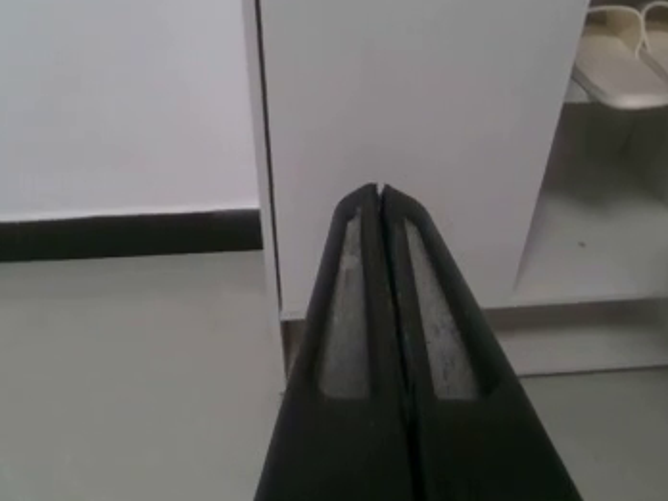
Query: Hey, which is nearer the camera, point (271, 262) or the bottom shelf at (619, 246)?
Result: point (271, 262)
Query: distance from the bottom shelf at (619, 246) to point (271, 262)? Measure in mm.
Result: about 478mm
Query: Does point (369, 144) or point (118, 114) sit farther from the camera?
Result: point (118, 114)
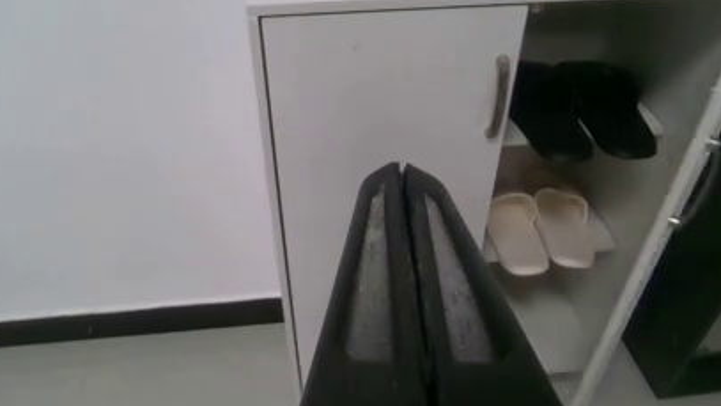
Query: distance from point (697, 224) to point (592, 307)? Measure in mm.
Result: about 230mm
